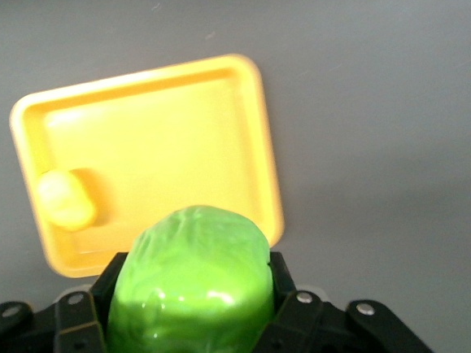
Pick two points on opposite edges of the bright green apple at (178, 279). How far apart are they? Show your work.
Physical size ≈ 6.0 cm
Edges: (117, 279), (272, 279)
Size in the image = 272 − 117 = 155 px
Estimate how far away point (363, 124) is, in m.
0.424
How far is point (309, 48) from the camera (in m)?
0.412
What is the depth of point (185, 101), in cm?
42.7
